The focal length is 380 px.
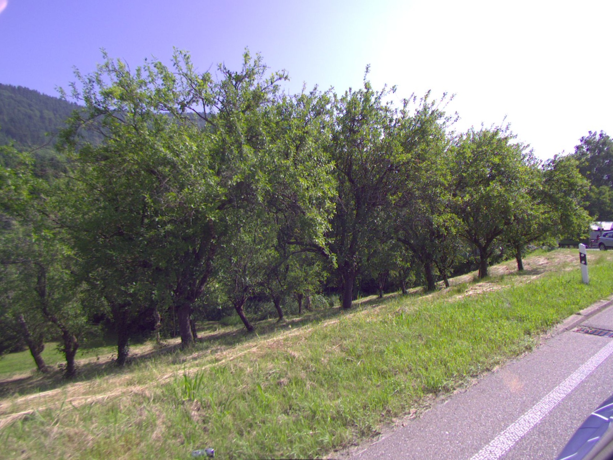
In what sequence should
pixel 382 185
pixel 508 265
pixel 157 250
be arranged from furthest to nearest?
pixel 508 265
pixel 382 185
pixel 157 250

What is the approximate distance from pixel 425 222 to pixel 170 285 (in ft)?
24.4

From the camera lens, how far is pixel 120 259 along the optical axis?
25.4 ft

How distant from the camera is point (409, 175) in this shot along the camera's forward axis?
10.7 meters

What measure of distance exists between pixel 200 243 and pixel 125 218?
1.58 m

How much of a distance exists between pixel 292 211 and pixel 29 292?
31.8ft

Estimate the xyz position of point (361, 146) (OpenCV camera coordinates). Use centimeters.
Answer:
(137, -201, 950)

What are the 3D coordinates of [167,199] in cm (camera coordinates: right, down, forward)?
(-208, -43, 565)

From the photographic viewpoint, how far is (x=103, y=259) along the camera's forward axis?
7.19 metres

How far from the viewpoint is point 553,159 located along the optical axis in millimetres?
16663

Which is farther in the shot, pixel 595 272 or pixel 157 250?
pixel 595 272

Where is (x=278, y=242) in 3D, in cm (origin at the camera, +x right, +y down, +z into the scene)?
(-46, 20, 626)

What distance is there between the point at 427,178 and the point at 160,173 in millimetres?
8314

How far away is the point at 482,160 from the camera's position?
1237cm

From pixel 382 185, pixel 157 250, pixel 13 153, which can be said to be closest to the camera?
pixel 13 153

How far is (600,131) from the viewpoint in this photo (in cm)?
7094

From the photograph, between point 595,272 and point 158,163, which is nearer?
point 158,163

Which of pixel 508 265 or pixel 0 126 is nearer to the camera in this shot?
pixel 0 126

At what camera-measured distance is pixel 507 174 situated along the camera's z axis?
12.6 m

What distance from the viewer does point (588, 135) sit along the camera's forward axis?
7248 centimetres

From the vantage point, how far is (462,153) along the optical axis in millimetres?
13249

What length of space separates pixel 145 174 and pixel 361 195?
566cm

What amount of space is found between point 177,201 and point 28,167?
2.56 metres
